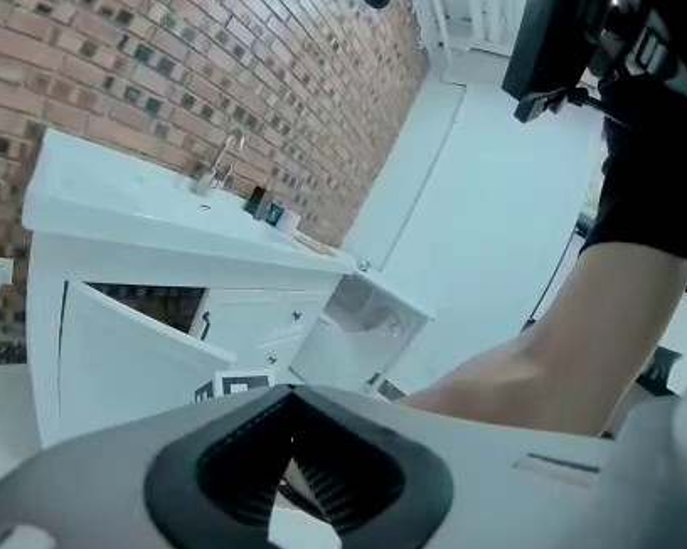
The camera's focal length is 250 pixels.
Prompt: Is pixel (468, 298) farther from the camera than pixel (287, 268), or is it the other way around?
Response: pixel (468, 298)

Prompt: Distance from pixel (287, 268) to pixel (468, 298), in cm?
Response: 139.1

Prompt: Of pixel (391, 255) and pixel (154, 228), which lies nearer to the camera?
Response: pixel (154, 228)

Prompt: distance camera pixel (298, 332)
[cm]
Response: 102.9

